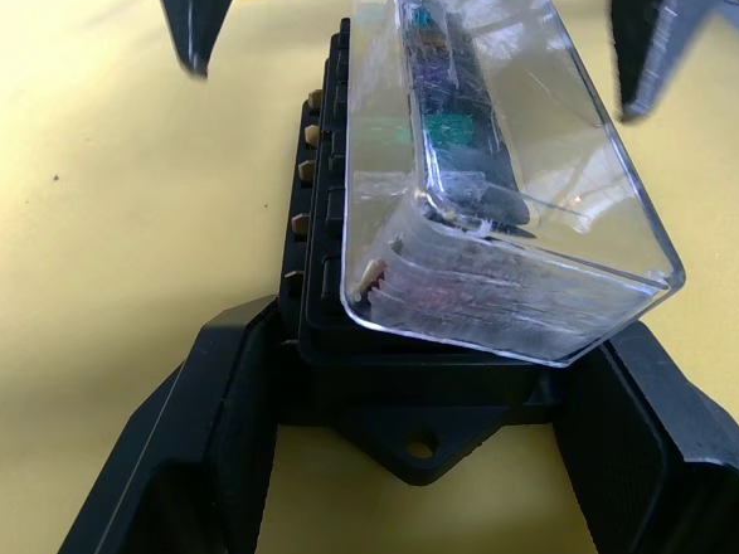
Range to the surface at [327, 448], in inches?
Looks like 3 inches.
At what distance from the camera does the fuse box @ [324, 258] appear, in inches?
The camera is 3 inches from the fuse box @ [324, 258].
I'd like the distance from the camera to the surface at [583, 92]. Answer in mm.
Close to 77 millimetres.
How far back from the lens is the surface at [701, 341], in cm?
The camera is 10 centimetres from the surface at [701, 341].
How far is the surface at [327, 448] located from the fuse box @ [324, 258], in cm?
My estimate is 3 centimetres.
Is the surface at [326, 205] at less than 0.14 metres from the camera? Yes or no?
Yes
